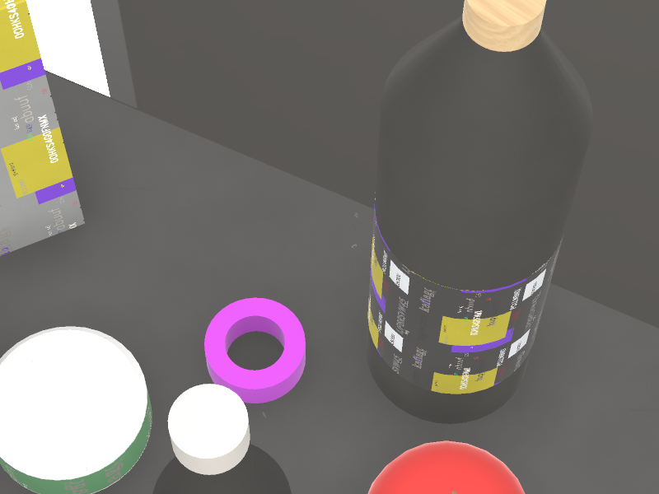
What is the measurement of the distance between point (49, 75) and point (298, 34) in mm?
282

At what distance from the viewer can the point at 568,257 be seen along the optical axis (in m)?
1.265

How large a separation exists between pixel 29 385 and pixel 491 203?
0.962 ft

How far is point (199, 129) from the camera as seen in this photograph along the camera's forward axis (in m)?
1.370

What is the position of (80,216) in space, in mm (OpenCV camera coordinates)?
(-140, -17, 884)

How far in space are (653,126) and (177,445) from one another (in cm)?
58.3

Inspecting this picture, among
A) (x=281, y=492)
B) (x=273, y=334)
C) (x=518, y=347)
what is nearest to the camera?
(x=281, y=492)

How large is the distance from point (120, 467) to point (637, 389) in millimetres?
277

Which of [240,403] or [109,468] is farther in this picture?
[109,468]

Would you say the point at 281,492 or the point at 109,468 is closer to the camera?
the point at 281,492

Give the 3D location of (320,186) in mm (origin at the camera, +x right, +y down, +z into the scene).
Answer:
(-5, -35, 906)

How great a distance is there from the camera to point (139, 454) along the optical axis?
32.20 inches

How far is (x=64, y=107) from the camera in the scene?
3.054ft

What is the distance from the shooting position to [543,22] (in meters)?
1.034

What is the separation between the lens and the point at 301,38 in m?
1.179

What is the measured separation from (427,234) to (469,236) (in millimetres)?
21

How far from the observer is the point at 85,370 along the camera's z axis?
0.811 metres

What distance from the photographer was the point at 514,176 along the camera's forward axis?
626 millimetres

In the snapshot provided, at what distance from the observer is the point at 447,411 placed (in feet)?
2.694

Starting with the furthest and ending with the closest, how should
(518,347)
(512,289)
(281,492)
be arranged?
(518,347) → (512,289) → (281,492)

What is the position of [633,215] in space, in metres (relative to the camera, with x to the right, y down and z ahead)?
(0.226, -0.024, 1.173)

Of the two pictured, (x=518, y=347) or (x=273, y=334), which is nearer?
(x=518, y=347)

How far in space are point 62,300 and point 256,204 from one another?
0.123m
